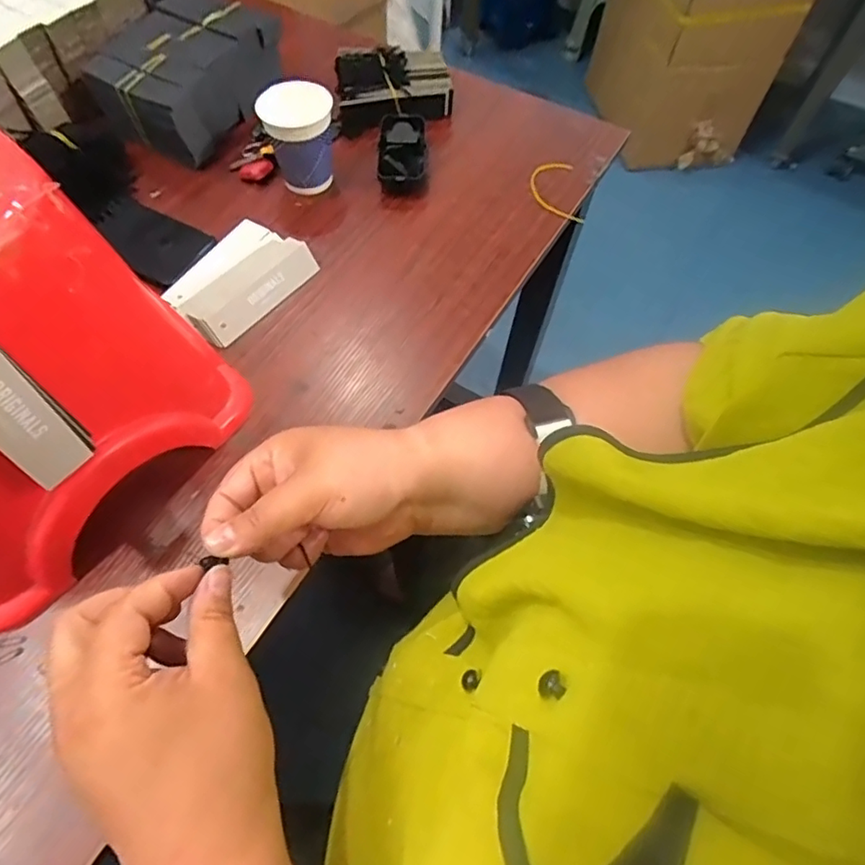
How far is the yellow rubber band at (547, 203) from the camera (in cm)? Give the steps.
Endpoints: (562, 162), (562, 219)
Real size ~ 6.4 cm
Size in the image = 219 - 162 = 57 px
Focal length ~ 570 px
Depth = focal length * real size / size in the image = 570 * 6.4 / 57 = 64.0 cm
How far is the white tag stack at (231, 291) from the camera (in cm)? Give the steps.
Endpoints: (199, 332), (303, 241)
Real size ~ 13.3 cm
Size in the image = sqrt((303 - 199)**2 + (332 - 241)**2) = 138 px
Depth = focal length * real size / size in the image = 570 * 13.3 / 138 = 54.9 cm
